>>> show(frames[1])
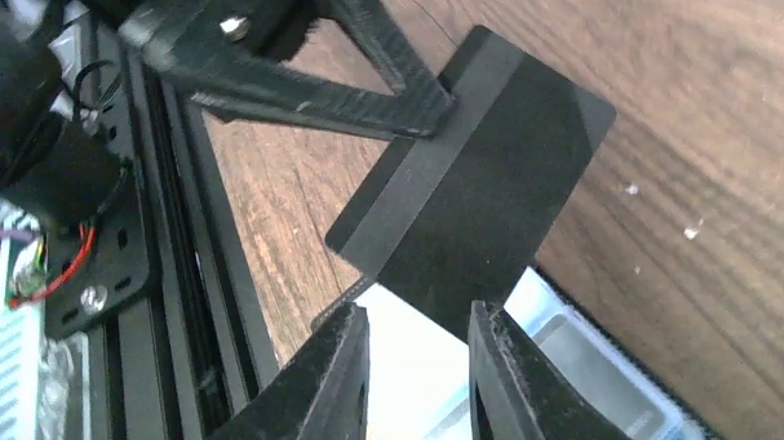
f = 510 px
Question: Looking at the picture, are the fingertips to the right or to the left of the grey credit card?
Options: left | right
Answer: left

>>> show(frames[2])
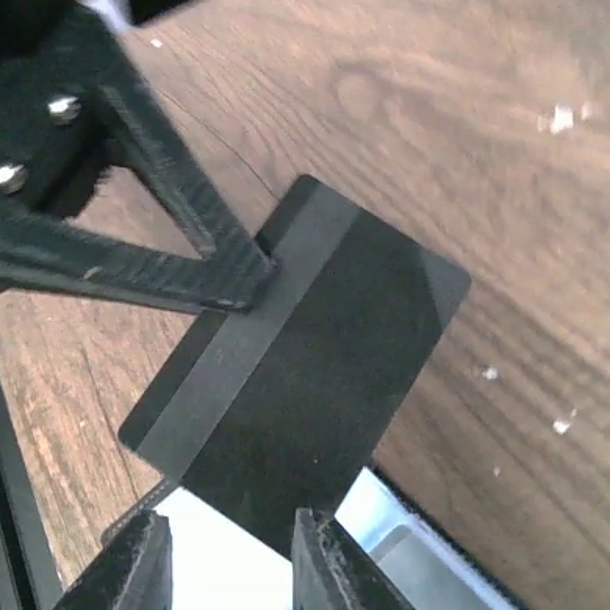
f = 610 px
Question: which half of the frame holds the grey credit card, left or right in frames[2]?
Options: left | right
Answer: right

